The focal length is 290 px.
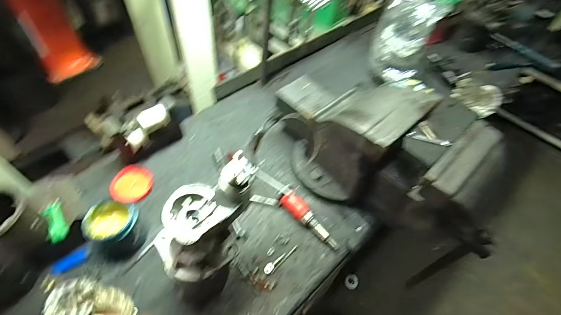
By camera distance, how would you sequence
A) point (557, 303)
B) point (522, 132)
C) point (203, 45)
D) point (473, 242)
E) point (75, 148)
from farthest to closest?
point (522, 132) → point (557, 303) → point (75, 148) → point (203, 45) → point (473, 242)

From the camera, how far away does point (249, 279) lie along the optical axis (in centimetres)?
61.7

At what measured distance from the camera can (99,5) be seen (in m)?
2.241

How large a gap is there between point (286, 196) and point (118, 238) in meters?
0.358

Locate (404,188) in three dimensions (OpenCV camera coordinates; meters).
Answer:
(0.254, 0.063, 0.591)

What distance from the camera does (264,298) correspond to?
596mm

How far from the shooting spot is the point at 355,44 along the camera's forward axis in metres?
1.175

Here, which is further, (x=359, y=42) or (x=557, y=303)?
(x=557, y=303)

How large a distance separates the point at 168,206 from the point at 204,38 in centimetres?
64.6

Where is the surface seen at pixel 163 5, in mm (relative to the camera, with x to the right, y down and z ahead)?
(-436, -565, 1076)

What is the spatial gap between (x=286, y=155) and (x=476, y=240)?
481 mm

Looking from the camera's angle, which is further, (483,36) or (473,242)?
(483,36)

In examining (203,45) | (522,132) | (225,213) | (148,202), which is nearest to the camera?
(225,213)

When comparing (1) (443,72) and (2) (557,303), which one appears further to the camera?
(2) (557,303)

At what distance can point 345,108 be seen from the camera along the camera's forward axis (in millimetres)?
630

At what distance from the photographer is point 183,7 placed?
0.808 m

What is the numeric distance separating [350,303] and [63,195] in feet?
4.205

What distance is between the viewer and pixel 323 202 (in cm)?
73.2

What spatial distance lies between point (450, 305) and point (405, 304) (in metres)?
0.312

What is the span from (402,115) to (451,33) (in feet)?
3.267

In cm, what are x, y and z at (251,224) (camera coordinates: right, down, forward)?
(-6.9, 15.9, 68.1)

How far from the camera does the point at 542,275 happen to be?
1.483 m

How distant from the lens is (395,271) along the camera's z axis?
1.458 meters
